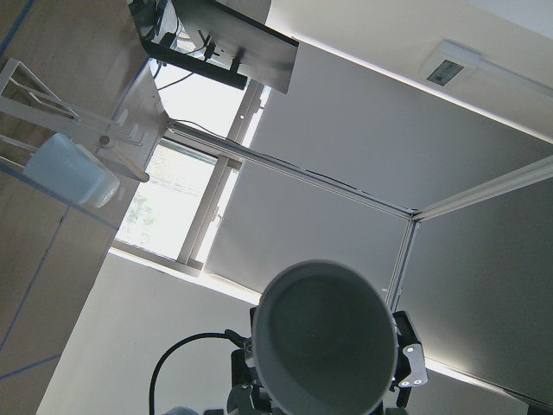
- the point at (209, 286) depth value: 2.39 m
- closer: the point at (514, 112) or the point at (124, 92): the point at (124, 92)
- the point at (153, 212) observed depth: 2.75 m
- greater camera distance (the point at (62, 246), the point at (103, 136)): the point at (62, 246)
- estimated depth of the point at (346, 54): 2.72 m
